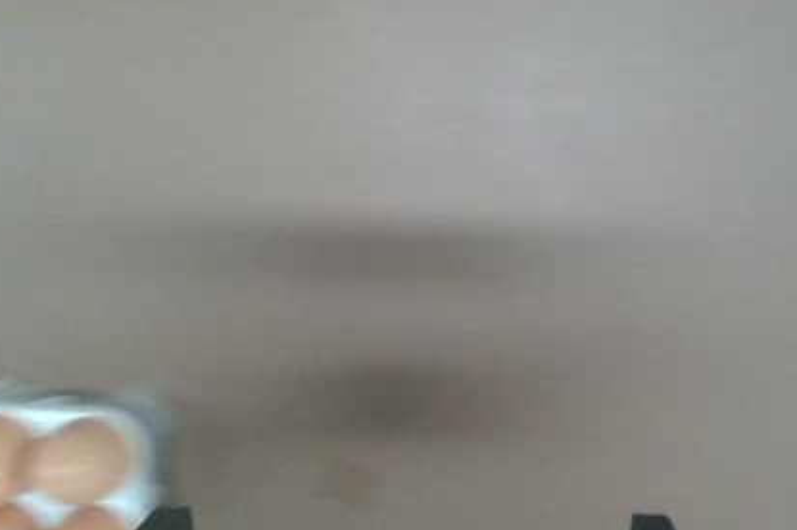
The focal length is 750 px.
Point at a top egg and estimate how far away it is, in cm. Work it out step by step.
Location: (81, 463)
Edge pixels: (60, 428), (96, 500)
Apparent span = sqrt((96 - 60)**2 + (500 - 428)**2) = 80 px
Actual span ~ 3.9 cm
Distance = focal length * actual span / apparent span = 750 * 3.9 / 80 = 36.6 cm
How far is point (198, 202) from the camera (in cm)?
38.7
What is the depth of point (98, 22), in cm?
37.5
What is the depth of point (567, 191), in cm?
38.5
